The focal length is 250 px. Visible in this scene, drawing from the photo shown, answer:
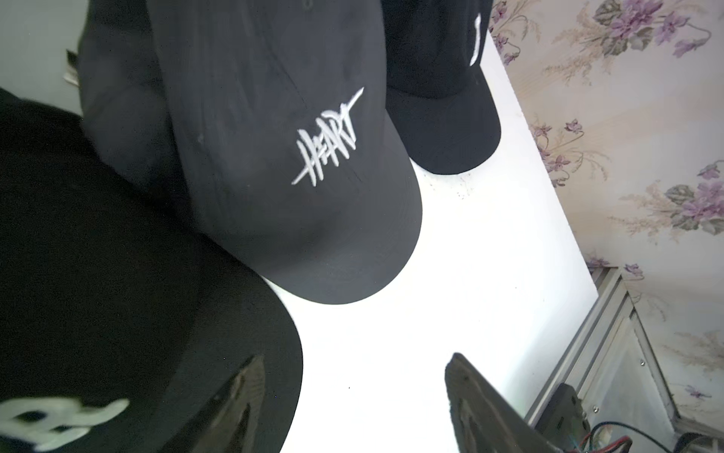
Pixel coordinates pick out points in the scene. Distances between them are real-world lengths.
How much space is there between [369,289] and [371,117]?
127 millimetres

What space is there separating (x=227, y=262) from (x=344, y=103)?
0.12 metres

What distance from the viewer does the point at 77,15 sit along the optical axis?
0.519 ft

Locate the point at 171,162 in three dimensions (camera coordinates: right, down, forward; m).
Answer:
(-0.086, -0.026, 0.117)

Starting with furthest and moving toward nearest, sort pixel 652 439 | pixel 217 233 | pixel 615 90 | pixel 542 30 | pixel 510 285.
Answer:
1. pixel 652 439
2. pixel 542 30
3. pixel 615 90
4. pixel 510 285
5. pixel 217 233

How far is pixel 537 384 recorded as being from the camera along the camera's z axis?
0.977ft

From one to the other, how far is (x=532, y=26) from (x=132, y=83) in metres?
0.48

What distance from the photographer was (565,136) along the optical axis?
395mm

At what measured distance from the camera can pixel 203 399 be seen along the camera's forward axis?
144mm

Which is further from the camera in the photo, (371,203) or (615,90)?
(615,90)

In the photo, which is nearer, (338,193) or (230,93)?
(230,93)

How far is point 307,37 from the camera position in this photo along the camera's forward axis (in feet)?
0.42

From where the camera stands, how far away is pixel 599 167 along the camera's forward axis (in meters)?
0.38

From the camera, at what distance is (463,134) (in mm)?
271

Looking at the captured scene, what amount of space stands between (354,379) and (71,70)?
272mm

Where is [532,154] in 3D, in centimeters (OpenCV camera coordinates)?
(24.2, -8.9, 35.0)

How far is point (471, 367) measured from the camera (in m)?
0.09

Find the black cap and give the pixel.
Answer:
(98, 274)
